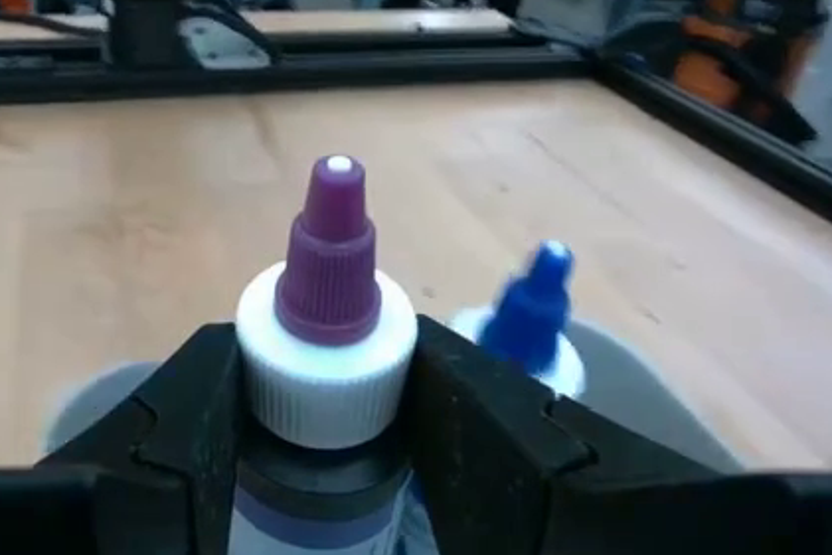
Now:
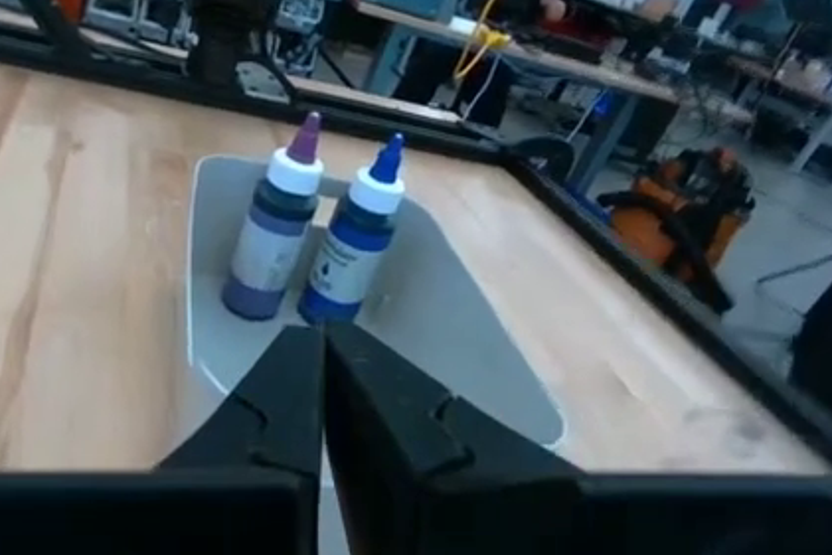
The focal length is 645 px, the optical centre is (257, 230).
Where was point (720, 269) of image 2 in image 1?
[796, 98]
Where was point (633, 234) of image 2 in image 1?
[690, 84]
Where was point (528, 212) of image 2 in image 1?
[654, 147]
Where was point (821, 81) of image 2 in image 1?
out of view
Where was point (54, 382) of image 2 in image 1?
out of view
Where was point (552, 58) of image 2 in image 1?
out of view
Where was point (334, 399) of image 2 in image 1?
on the gripper
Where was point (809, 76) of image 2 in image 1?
out of view
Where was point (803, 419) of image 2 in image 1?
out of view
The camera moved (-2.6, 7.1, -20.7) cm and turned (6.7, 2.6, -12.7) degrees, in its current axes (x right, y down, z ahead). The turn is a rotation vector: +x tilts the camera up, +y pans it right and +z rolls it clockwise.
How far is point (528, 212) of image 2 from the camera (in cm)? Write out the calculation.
Same point in image 1: (654, 147)
Lens distortion: small
With the camera's turn undone = (654, 147) rotated by (-6.7, -2.6, 12.7) degrees = (615, 307)
Parallax in y = 307 - 212 = 95 px
Pixels from centre = 307 - 230 = 77 px
Depth = (focal length * move down - pixels from centre * move ahead) / parallax = (645 * 7.1 - 77 * (-20.7)) / 95 = (4579.5 - (-1593.9)) / 95 = 6173.4 / 95 = 65.0 cm
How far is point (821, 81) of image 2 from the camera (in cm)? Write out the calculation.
Same point in image 1: out of view, so can't triangulate
Depth ~ 420.0 cm
